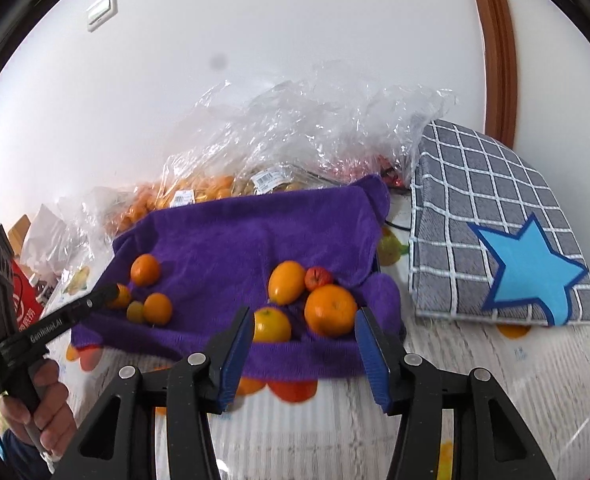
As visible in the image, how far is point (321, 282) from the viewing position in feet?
0.63

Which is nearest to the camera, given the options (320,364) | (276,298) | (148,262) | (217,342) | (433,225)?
(217,342)

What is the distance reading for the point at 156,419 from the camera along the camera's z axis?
0.455 ft

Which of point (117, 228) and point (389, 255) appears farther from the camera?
point (117, 228)

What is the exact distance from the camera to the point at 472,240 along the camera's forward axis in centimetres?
20.3

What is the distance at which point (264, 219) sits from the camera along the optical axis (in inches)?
12.57

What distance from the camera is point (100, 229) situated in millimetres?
349

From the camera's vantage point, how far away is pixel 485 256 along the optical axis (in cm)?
18.3

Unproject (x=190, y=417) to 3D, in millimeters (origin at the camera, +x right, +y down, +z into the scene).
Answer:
(-28, 46, 47)

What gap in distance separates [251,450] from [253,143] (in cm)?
40.4

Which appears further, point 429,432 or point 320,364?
point 320,364

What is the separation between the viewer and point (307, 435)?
0.410ft

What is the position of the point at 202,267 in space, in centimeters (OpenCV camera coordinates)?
(-10.9, 3.1, 27.2)

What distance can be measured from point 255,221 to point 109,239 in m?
0.30

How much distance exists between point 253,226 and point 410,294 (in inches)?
8.27

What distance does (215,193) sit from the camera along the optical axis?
37.4 centimetres

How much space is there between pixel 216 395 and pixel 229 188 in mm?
359

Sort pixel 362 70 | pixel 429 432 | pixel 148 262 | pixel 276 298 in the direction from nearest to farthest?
pixel 429 432
pixel 276 298
pixel 148 262
pixel 362 70

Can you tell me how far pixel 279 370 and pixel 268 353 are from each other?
0.060ft

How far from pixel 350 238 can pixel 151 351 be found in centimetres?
23.7

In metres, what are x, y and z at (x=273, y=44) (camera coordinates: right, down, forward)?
(-0.043, -0.350, 0.331)

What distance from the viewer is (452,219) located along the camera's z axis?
0.750 ft

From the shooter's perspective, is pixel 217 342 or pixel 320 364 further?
pixel 320 364
